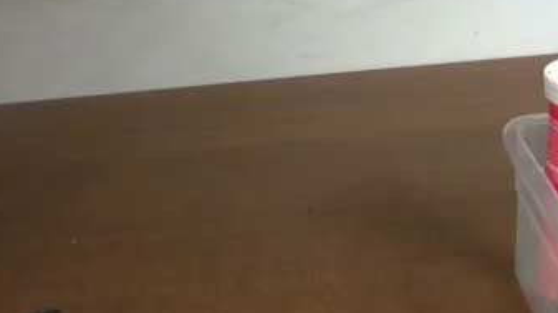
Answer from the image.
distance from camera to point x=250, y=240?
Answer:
38.7 centimetres
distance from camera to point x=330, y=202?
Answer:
41.1 centimetres
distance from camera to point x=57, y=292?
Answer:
37.2 centimetres
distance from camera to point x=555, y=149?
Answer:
24.7 centimetres
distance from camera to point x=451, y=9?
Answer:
57.1 centimetres
